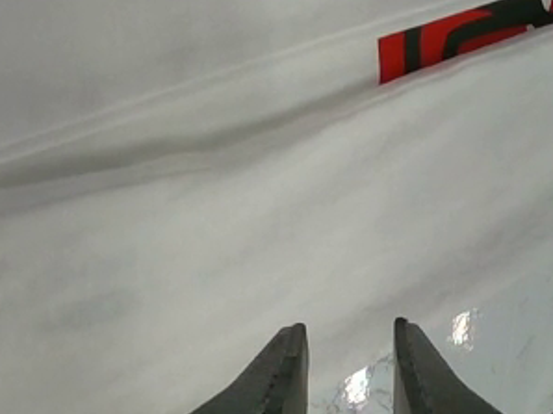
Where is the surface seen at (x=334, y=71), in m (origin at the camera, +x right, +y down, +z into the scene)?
(0.019, -0.042, 0.227)

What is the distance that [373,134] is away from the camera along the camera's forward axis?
24.6 cm

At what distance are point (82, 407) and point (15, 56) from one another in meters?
0.113

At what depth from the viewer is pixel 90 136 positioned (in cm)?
19.5

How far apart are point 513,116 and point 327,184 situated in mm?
88

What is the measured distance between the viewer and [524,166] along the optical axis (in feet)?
0.981

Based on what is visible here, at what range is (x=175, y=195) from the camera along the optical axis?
217mm

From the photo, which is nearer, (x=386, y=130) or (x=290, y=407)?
(x=290, y=407)

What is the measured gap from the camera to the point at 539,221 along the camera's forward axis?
0.324 meters

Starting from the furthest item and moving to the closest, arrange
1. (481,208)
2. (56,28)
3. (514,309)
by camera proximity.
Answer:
1. (514,309)
2. (481,208)
3. (56,28)

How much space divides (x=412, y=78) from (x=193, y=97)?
0.079 metres

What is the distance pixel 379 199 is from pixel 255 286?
55 mm

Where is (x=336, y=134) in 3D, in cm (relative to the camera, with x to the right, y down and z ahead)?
(2.0, -2.3, 23.8)

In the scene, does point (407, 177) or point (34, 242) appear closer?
point (34, 242)

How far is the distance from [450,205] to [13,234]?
0.163 metres

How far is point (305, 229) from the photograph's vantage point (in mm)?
249

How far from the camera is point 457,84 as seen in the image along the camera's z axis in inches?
10.07

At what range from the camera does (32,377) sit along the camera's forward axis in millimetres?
218

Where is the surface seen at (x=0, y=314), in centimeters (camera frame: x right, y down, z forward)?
(-7.4, 2.9, 20.4)

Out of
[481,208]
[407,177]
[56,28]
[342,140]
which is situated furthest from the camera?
[481,208]

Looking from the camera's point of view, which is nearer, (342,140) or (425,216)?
(342,140)

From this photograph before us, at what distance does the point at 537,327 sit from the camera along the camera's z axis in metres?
0.371
